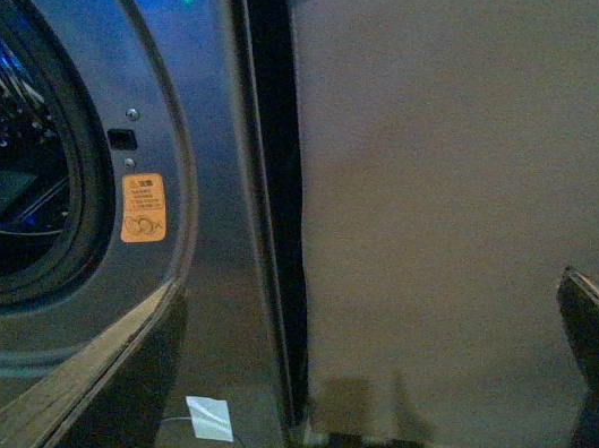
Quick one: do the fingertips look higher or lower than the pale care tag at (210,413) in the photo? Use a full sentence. The fingertips are higher in the photo.
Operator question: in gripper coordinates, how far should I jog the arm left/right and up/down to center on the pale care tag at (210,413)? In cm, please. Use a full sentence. In the gripper's frame, pointing the fingers straight at the pale care tag at (210,413) calls for a shift of 12.7 centimeters to the left and 36.8 centimeters down.
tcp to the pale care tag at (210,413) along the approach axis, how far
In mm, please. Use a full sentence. The approach depth from the fingertips to the pale care tag at (210,413) is about 203 millimeters.
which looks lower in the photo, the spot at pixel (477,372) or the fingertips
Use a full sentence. The spot at pixel (477,372) is lower in the photo.
